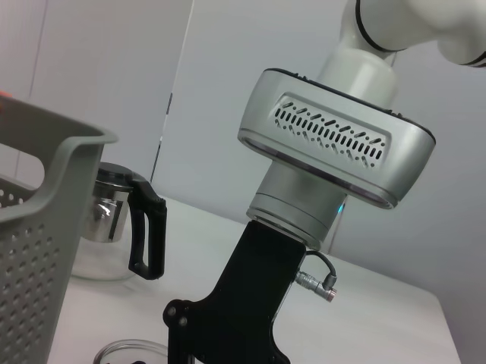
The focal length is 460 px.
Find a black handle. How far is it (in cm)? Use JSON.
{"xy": [144, 201], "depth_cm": 49.7}
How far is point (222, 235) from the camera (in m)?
0.794
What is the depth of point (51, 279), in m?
0.294
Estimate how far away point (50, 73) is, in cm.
59.9
